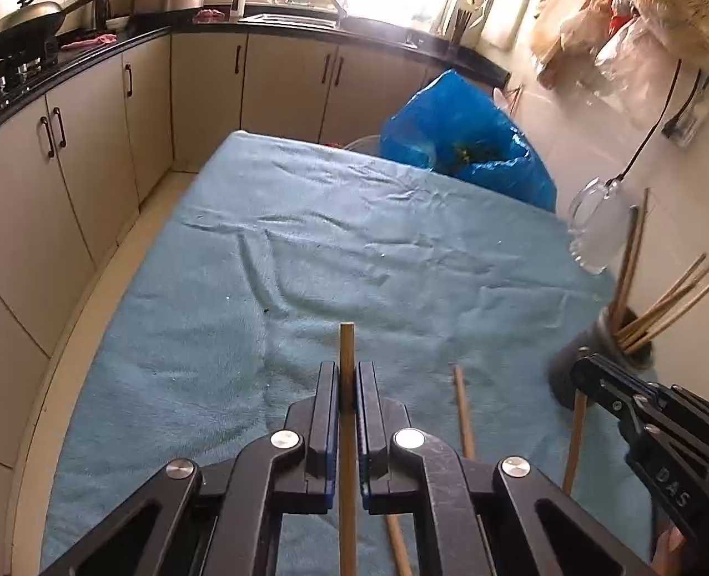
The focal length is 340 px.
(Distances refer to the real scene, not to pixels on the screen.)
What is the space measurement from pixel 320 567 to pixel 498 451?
175 millimetres

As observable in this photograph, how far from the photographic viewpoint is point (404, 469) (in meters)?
0.07

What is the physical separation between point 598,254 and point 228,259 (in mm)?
554

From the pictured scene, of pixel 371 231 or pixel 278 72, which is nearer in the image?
pixel 371 231

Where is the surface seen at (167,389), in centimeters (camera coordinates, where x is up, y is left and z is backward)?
(-7.7, 14.1, -22.1)

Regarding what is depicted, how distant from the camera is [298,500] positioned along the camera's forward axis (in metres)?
0.07

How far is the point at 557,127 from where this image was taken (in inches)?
32.87

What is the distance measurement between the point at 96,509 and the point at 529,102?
1.42 m

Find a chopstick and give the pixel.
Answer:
[347, 345]

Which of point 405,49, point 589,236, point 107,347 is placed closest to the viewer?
point 107,347

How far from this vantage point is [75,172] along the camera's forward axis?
0.74 meters

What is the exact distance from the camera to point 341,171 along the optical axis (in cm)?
46.7

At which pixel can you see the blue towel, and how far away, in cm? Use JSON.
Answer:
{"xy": [294, 257], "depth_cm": 34.1}

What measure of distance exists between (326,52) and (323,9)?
57.3cm

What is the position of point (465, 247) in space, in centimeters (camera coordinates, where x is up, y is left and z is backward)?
(5.2, -14.4, -42.3)

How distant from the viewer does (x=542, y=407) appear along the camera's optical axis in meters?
0.29

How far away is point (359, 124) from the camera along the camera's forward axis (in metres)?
1.35

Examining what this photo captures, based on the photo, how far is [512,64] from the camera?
1.09 metres

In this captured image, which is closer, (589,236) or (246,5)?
(589,236)
